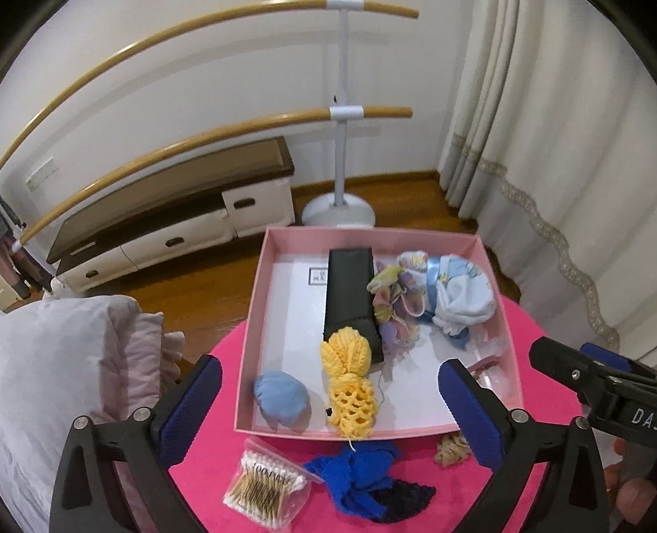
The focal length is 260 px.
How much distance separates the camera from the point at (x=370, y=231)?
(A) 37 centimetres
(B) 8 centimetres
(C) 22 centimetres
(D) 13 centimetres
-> (A) 37 centimetres
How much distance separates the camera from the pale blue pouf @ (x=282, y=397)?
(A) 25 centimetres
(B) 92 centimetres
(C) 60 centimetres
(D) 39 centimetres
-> (A) 25 centimetres
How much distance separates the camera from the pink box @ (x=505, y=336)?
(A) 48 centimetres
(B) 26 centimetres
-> (B) 26 centimetres
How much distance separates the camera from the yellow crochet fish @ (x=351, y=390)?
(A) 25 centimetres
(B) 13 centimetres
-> (A) 25 centimetres
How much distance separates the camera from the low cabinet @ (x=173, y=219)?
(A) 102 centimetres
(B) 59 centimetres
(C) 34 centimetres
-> (A) 102 centimetres
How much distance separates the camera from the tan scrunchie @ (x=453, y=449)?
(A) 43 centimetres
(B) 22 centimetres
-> (B) 22 centimetres
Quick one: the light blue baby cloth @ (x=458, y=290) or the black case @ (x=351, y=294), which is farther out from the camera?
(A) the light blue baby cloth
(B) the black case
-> (B) the black case
